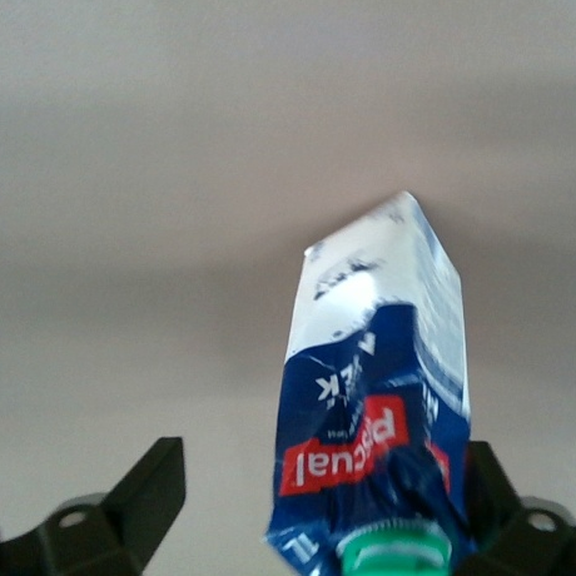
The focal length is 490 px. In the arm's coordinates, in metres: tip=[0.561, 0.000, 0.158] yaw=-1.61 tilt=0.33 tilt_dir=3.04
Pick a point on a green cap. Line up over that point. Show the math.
Green cap: at (387, 551)
Where the gripper would land: (329, 453)
Error right in the image ≈ 0.018 m
Error up in the image ≈ 0.002 m
Image right, in the arm's axes = (cos(yaw), sin(yaw)) = (cos(-1.61), sin(-1.61)) = (-0.039, -0.999)
Image up, in the arm's axes = (-sin(yaw), cos(yaw)) = (0.999, -0.039)
Move = error right × image right + error up × image up = 0.018 × (-0.039, -0.999) + 0.002 × (0.999, -0.039) = (0.001, -0.018) m
New position = tip + move = (0.561, 0.000) + (0.001, -0.018) = (0.562, -0.018) m
Length of the move = √(0.001² + (-0.018)²) = 0.018 m
Lined up already (within 0.02 m)? 0.018 < 0.02, so yes
